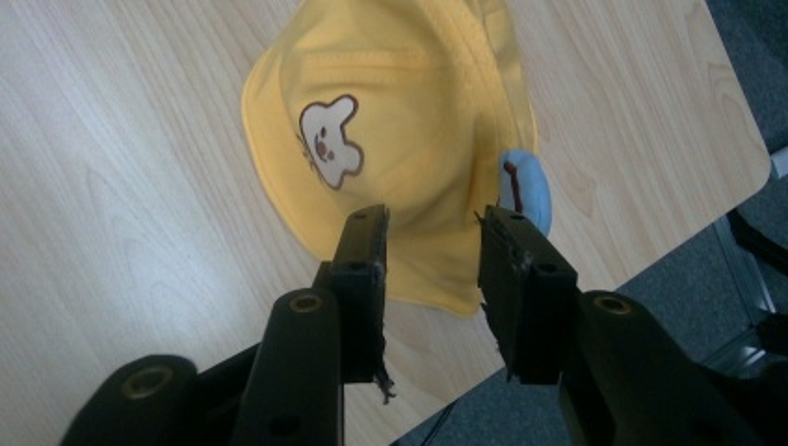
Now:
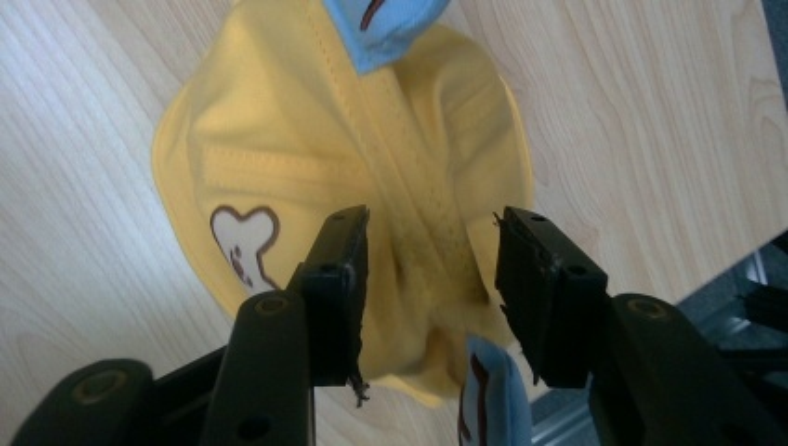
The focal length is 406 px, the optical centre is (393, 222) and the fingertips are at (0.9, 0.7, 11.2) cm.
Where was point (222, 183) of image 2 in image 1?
[315, 80]
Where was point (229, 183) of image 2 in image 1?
[321, 78]
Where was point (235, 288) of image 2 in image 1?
[307, 201]
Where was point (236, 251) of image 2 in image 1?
[322, 133]
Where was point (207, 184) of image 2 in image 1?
[302, 84]
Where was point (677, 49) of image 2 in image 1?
[645, 38]
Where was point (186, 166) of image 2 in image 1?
[277, 90]
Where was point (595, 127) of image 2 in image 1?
[584, 96]
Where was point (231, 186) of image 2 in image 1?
[322, 81]
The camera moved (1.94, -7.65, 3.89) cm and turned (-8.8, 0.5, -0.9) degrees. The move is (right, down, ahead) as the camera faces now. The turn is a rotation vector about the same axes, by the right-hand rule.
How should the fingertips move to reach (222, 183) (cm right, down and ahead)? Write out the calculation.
Match in image 1: (315, 80)
Lens distortion: small
Corrected for the turn = (315, 80) rotated by (8.8, -0.5, 0.9) degrees = (309, 4)
Shift in y = 4 - 183 = -179 px
Pixels from centre = 4 - 222 = -218 px
Depth = (focal length · move down - pixels from centre · move ahead) / shift = (406 · (-7.65) - (-218) · 3.89) / (-179) = (-3105.9 - (-848.02)) / (-179) = -2257.88 / (-179) = 12.6 cm
Right of the camera = (x - centre x) · depth / focal length = (222 - 393) · 12.6 / 406 = -5.3 cm
Down from the camera = (y - centre y) · depth / focal length = (183 - 222) · 12.6 / 406 = -1.2 cm
From the fingertips = (right, down, depth) - fingertips = (-5.3, -1.2, 12.6) - (0.9, 0.7, 11.2) = (-6.2, -1.9, 1.4) cm
Between the fingers? no
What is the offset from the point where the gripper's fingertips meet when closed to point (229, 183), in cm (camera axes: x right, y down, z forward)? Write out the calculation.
Match in image 1: (321, 78)
Lens distortion: small
Corrected for the turn = (321, 78) rotated by (8.8, -0.5, 0.9) degrees = (315, 2)
Shift in y = 2 - 183 = -181 px
Pixels from centre = 2 - 222 = -220 px
Depth = (focal length · move down - pixels from centre · move ahead) / shift = (406 · (-7.65) - (-220) · 3.89) / (-181) = (-3105.9 - (-855.8)) / (-181) = -2250.1 / (-181) = 12.4 cm
Right of the camera = (x - centre x) · depth / focal length = (229 - 393) · 12.4 / 406 = -5.0 cm
Down from the camera = (y - centre y) · depth / focal length = (183 - 222) · 12.4 / 406 = -1.2 cm
From the fingertips = (right, down, depth) - fingertips = (-5.0, -1.2, 12.4) - (0.9, 0.7, 11.2) = (-5.9, -1.9, 1.2) cm
Between the fingers? no
